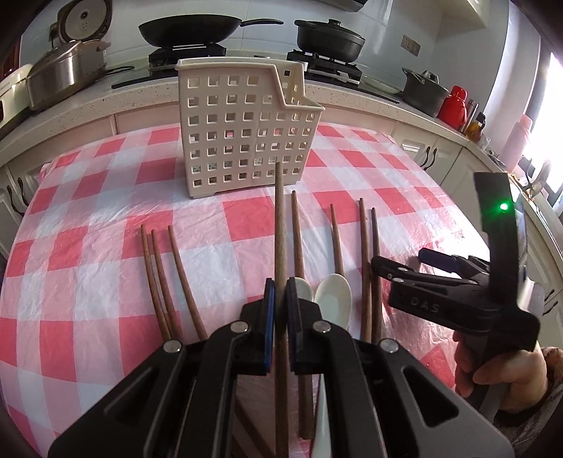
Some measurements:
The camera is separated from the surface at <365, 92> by 497 millimetres.
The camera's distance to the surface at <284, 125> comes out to 205 millimetres.
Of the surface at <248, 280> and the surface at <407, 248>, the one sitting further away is the surface at <407, 248>.
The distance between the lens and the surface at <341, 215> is 258 millimetres.
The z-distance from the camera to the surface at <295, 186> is 279 millimetres.
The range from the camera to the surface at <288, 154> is 237 millimetres.
